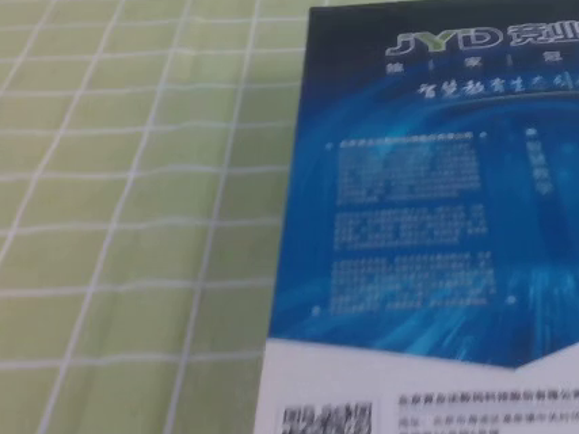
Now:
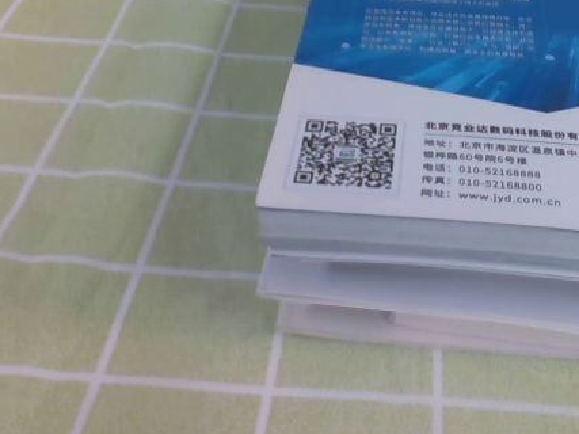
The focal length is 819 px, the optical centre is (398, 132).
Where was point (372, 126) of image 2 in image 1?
[347, 409]
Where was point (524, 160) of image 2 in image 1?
[496, 433]
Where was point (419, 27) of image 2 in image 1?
[384, 278]
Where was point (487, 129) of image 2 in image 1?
[458, 398]
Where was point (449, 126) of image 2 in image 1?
[421, 399]
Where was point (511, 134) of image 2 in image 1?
[482, 402]
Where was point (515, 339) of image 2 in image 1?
out of view
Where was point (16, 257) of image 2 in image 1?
out of view
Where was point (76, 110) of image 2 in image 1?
[66, 375]
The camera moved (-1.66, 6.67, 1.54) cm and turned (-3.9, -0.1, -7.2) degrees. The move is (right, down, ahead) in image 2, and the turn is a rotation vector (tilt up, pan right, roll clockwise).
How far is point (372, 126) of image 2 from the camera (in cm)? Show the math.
Same point in image 1: (347, 409)
Lens distortion: small
Without the rotation = (347, 409) rotated by (3.9, 0.1, 7.2) degrees = (319, 340)
Parallax in y = 340 - 126 = 214 px
Pixels from centre = 340 - 132 = 208 px
Depth = (focal length * move down - pixels from centre * move ahead) / parallax = (819 * 6.67 - 208 * 1.54) / 214 = (5462.73 - 320.32) / 214 = 5142.41 / 214 = 24.0 cm
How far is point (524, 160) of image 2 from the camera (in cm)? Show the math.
Same point in image 1: (496, 433)
Lens distortion: small
Without the rotation = (496, 433) rotated by (3.9, 0.1, 7.2) degrees = (461, 381)
Parallax in y = 381 - 160 = 221 px
Pixels from centre = 381 - 132 = 249 px
Depth = (focal length * move down - pixels from centre * move ahead) / parallax = (819 * 6.67 - 249 * 1.54) / 221 = (5462.73 - 383.46) / 221 = 5079.27 / 221 = 23.0 cm
